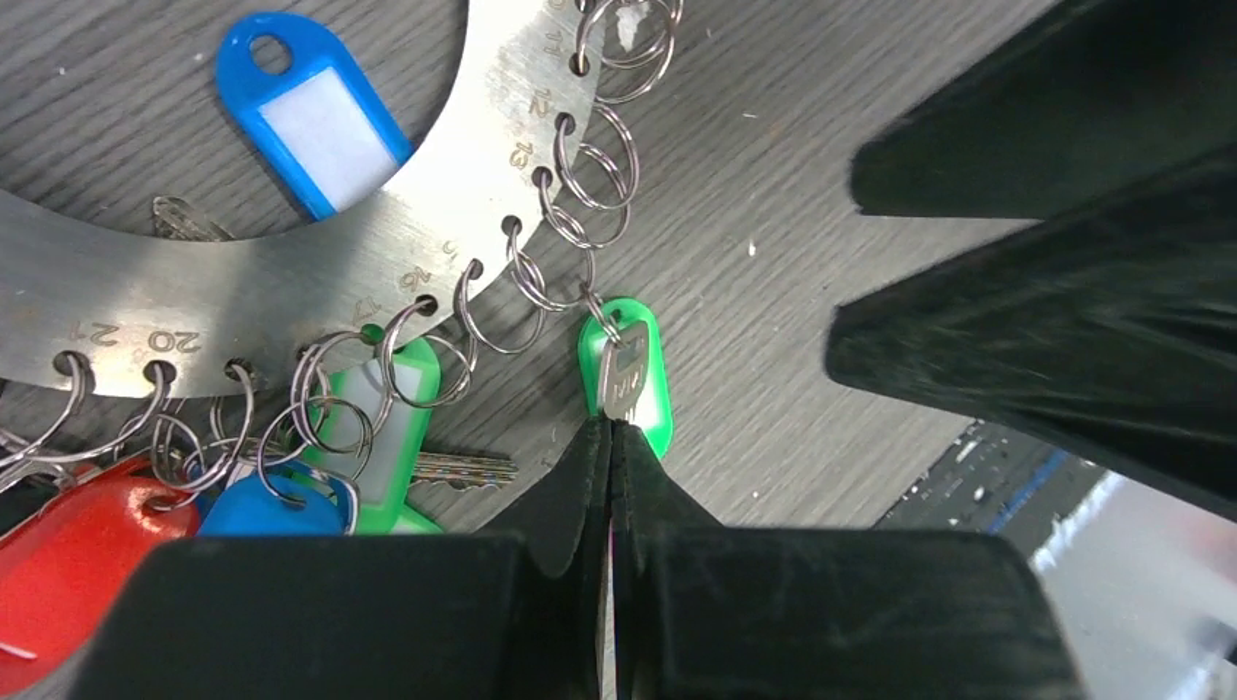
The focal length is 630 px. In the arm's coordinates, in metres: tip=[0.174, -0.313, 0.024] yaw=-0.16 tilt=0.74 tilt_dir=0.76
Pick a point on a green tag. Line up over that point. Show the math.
Green tag: pixel (625, 309)
Where the gripper would land: (591, 416)
Gap right in the image ≈ 0.007 m
Gap up in the image ≈ 0.027 m
Image right, in the arm's axes = (cos(yaw), sin(yaw)) = (cos(-0.16), sin(-0.16)) = (0.987, -0.159)
Image up, in the arm's axes = (-sin(yaw), cos(yaw)) = (0.159, 0.987)
Move = gap right × image right + gap up × image up = 0.007 × (0.987, -0.159) + 0.027 × (0.159, 0.987) = (0.011, 0.026) m
Target = tip + move = (0.174, -0.313) + (0.011, 0.026) = (0.185, -0.287) m
Distance to move = √(0.011² + 0.026²) = 0.028 m
Lined up already (within 0.02 m)? 0.028 ≥ 0.02, so no
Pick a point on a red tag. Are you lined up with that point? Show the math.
Red tag: pixel (70, 553)
Where the gripper would land: (591, 416)
Gap right in the image ≈ -0.101 m
Gap up in the image ≈ 0.000 m
Image right, in the arm's axes = (cos(yaw), sin(yaw)) = (cos(-0.16), sin(-0.16)) = (0.987, -0.159)
Image up, in the arm's axes = (-sin(yaw), cos(yaw)) = (0.159, 0.987)
Move = gap right × image right + gap up × image up = -0.101 × (0.987, -0.159) + 0.000 × (0.159, 0.987) = (-0.100, 0.016) m
Target = tip + move = (0.174, -0.313) + (-0.100, 0.016) = (0.074, -0.297) m
Distance to move = √((-0.100)² + 0.016²) = 0.101 m
Lined up (within 0.02 m)? 0.101 ≥ 0.02, so no
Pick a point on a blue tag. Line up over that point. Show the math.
Blue tag: pixel (315, 120)
Where the gripper would land: (591, 416)
Gap right in the image ≈ -0.054 m
Gap up in the image ≈ 0.068 m
Image right, in the arm's axes = (cos(yaw), sin(yaw)) = (cos(-0.16), sin(-0.16)) = (0.987, -0.159)
Image up, in the arm's axes = (-sin(yaw), cos(yaw)) = (0.159, 0.987)
Move = gap right × image right + gap up × image up = -0.054 × (0.987, -0.159) + 0.068 × (0.159, 0.987) = (-0.042, 0.076) m
Target = tip + move = (0.174, -0.313) + (-0.042, 0.076) = (0.132, -0.237) m
Distance to move = √((-0.042)² + 0.076²) = 0.087 m
Lined up already (within 0.02 m)? 0.087 ≥ 0.02, so no
